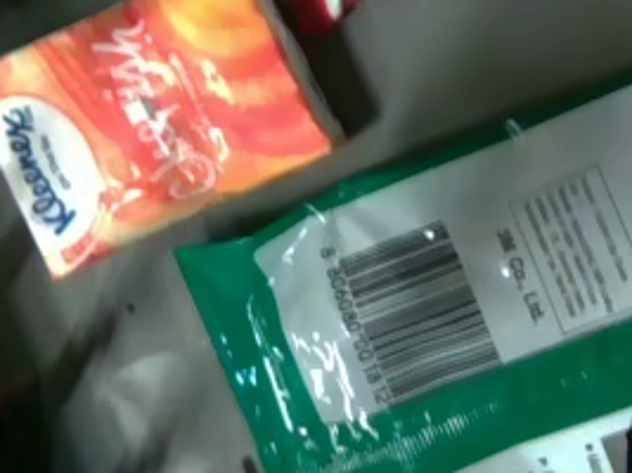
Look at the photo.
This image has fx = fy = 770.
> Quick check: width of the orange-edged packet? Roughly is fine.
48 mm.
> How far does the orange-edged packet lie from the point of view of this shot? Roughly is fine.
167 mm.
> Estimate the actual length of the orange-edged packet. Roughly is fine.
71 mm.
